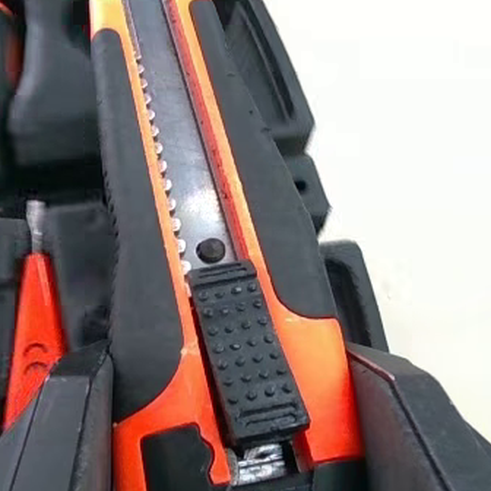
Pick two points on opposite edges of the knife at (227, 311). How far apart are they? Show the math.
Real size ≈ 3.5 cm
Endpoints: (111, 318), (334, 306)
Size in the image = √((334 - 111)² + (318 - 306)²) = 223 px
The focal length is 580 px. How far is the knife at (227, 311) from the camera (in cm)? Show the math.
Depth = focal length · real size / size in the image = 580 · 3.5 / 223 = 9.1 cm
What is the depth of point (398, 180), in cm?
18.1
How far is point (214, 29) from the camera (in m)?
0.119
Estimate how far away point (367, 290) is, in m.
0.133
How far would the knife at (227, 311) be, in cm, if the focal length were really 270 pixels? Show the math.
Depth = focal length · real size / size in the image = 270 · 3.5 / 223 = 4.2 cm
